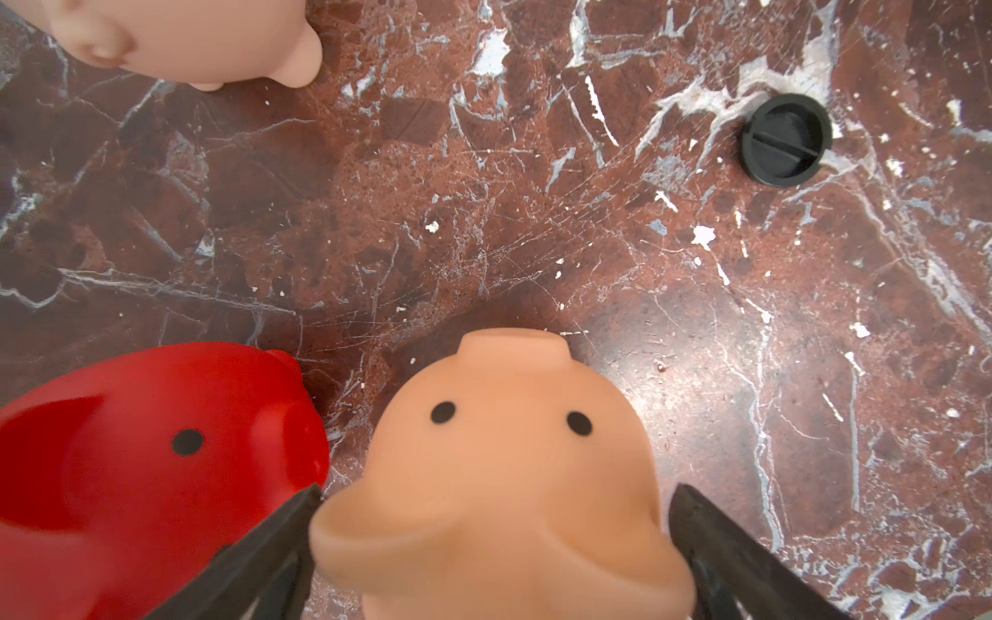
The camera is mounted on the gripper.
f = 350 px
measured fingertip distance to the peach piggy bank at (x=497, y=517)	0.018m
